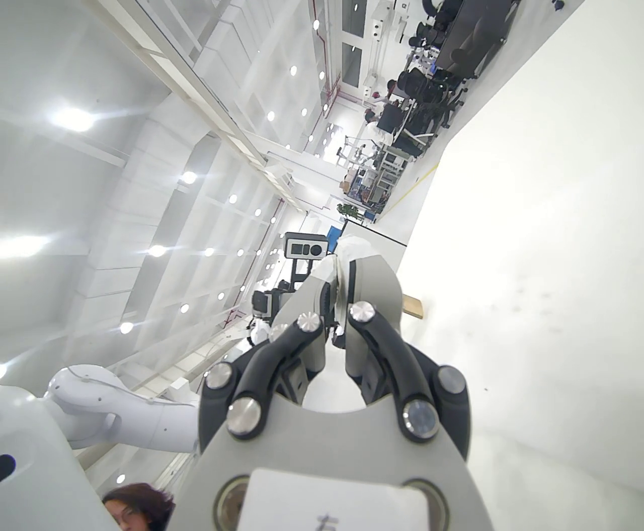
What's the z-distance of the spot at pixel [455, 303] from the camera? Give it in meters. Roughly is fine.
0.30 m.
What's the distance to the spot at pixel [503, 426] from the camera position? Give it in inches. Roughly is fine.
7 in.
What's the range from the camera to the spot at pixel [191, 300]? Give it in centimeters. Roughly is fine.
512 cm.
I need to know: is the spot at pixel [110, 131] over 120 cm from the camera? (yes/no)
Yes.
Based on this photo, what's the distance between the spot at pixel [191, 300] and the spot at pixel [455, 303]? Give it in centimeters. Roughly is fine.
573 cm.
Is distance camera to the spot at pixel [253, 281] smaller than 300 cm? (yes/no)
No.
